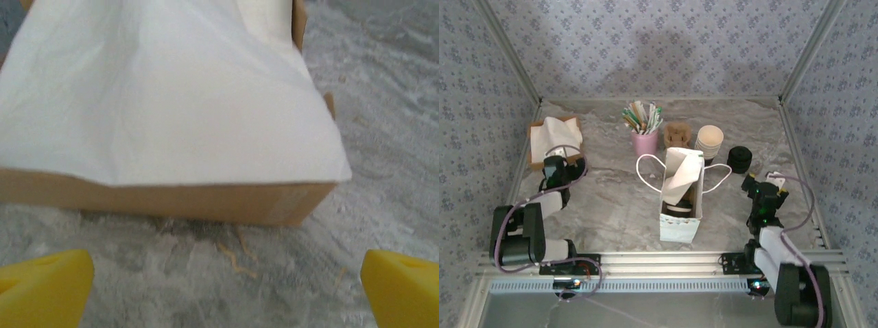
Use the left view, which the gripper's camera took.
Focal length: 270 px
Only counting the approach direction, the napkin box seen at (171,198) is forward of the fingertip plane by 4.3 centimeters.
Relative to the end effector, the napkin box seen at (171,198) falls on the left.
